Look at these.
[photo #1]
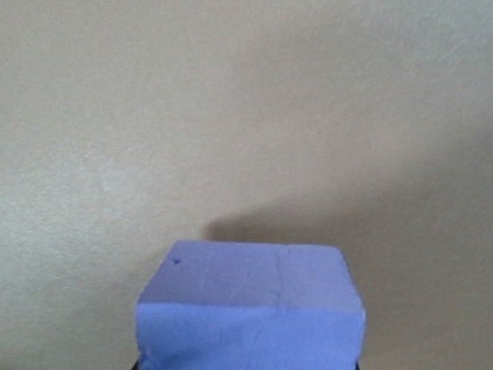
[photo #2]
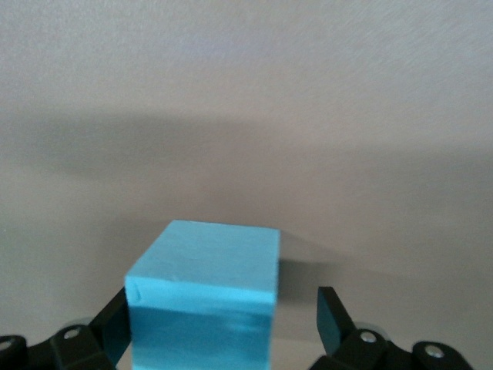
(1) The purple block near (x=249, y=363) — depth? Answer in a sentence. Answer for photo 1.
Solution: The purple block near (x=249, y=363) has a depth from the camera of 124 mm.
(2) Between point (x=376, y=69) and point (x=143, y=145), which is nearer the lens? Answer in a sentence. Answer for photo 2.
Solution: Of point (x=376, y=69) and point (x=143, y=145), the one nearer the lens is point (x=376, y=69).
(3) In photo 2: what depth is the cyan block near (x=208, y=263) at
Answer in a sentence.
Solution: From the lens, the cyan block near (x=208, y=263) is about 127 mm away.
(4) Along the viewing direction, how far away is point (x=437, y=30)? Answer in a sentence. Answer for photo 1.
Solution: In camera coordinates, point (x=437, y=30) has a depth of 182 mm.
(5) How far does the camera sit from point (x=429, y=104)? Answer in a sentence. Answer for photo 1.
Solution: Point (x=429, y=104) lies at roughly 185 mm from the camera.
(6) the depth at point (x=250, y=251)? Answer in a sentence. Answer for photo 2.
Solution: Point (x=250, y=251) appears at a camera distance of 139 mm.
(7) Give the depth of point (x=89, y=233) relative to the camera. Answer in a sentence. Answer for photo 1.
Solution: Point (x=89, y=233) has a depth from the camera of 203 mm.
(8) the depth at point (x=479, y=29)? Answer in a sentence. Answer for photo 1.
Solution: Point (x=479, y=29) appears at a camera distance of 181 mm.
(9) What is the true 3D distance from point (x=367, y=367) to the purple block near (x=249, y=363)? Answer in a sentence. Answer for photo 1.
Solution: The estimated distance from the purple block near (x=249, y=363) to point (x=367, y=367) is 97 mm.
